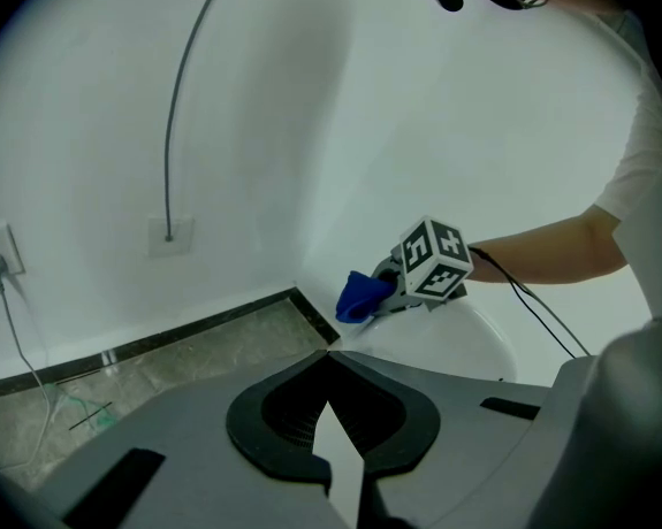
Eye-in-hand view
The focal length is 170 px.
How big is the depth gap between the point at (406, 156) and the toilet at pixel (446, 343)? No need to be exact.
273 mm behind.
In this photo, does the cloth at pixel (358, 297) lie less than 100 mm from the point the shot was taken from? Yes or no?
No
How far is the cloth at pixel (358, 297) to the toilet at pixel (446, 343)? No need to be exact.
Roughly 224 mm.
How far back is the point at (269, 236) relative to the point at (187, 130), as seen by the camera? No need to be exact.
Just about 328 mm.
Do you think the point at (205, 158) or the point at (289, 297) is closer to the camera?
The nearer one is the point at (205, 158).
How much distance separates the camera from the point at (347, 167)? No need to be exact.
Depth: 543 mm.
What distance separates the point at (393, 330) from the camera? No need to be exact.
316 mm, roughly.
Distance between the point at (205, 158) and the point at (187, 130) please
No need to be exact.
Somewhere around 57 mm.
